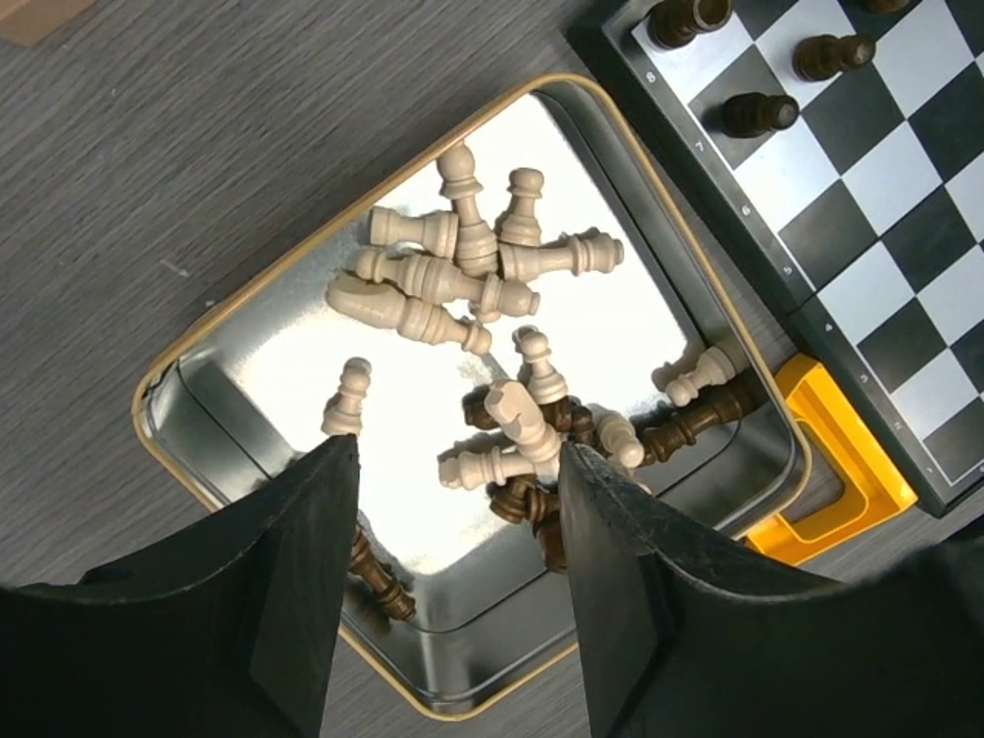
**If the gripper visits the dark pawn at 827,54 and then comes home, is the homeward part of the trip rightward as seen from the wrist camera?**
no

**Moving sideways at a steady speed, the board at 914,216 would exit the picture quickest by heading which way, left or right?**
right

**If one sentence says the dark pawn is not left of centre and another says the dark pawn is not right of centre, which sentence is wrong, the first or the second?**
the second

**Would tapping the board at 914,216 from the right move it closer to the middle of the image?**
yes

